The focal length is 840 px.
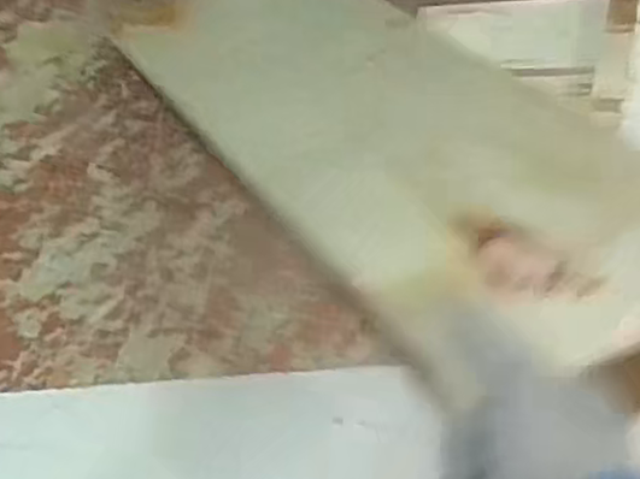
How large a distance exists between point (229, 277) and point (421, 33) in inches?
11.01

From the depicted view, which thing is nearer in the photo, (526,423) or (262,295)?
(526,423)

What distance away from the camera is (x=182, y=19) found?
0.831 m

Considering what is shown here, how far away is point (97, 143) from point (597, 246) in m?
0.507

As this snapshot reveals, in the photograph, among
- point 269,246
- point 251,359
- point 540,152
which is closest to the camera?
point 540,152

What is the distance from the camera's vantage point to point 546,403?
365 millimetres

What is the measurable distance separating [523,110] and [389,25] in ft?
0.732

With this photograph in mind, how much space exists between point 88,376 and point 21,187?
8.90 inches

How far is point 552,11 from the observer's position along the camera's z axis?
780 mm

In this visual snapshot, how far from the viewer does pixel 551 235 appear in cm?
49.7

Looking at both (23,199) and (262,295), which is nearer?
(262,295)

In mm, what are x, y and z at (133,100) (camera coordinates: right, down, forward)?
(-186, -138, 852)

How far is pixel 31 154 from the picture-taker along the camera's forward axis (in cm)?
81.3

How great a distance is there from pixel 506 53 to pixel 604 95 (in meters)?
0.109

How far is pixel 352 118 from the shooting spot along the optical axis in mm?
634

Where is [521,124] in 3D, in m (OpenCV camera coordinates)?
(0.139, -0.079, 0.590)

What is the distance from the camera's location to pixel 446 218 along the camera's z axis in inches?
20.02

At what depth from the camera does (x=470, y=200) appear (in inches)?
20.70

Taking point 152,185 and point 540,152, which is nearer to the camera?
point 540,152

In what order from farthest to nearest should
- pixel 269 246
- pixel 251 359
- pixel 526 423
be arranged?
pixel 269 246, pixel 251 359, pixel 526 423

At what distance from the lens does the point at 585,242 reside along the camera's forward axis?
0.487 meters

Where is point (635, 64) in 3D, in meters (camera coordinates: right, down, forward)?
(0.264, -0.146, 0.715)

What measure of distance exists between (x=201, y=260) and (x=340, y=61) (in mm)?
208
